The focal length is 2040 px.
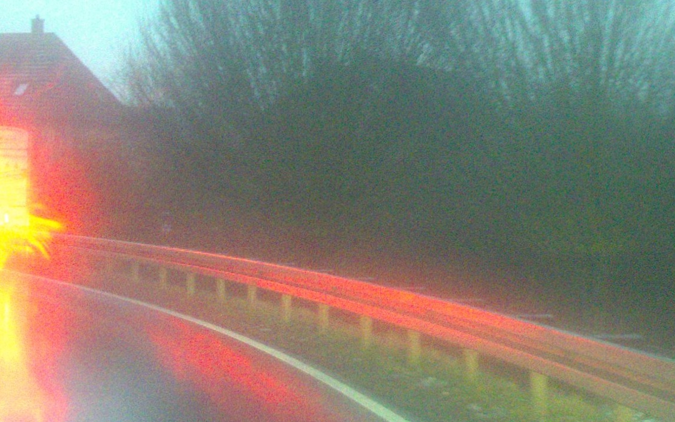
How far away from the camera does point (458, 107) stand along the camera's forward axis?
23590 mm

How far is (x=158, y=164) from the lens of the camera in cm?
4269

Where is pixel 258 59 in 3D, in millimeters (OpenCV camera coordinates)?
(-1293, -2451, 33358)

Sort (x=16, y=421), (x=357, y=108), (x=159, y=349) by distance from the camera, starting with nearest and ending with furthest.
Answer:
1. (x=357, y=108)
2. (x=159, y=349)
3. (x=16, y=421)

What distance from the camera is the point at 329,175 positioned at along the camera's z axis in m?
34.8

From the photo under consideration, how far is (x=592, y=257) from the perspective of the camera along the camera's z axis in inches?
940

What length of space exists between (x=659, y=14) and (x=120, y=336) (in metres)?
20.6

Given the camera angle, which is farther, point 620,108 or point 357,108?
point 357,108

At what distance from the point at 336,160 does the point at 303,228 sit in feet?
4.35

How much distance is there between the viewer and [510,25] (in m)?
22.5

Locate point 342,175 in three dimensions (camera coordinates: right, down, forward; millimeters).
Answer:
(84, -607, 35638)

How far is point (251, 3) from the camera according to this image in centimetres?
3434

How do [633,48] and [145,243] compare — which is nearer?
[633,48]

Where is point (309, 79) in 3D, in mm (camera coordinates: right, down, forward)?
(-462, -2132, 33503)

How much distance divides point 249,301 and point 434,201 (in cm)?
854

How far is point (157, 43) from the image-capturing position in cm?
3556

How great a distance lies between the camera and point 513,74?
890 inches

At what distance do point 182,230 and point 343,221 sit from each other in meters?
16.1

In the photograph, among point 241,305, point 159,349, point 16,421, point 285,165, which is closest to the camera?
point 241,305

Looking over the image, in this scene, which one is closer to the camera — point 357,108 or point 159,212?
point 357,108

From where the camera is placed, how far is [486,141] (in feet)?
79.5

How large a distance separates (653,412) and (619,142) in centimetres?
1222

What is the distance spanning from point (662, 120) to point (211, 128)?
13.2 metres
